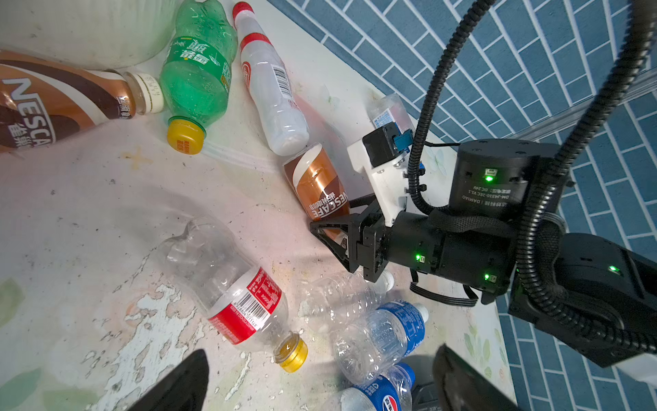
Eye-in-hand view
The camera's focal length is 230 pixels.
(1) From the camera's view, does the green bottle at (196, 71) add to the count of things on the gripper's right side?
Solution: No.
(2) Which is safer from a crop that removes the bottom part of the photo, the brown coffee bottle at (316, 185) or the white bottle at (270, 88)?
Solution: The white bottle.
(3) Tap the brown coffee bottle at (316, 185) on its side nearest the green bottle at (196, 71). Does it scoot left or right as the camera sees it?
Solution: Right.
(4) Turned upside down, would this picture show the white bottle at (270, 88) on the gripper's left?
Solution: No.
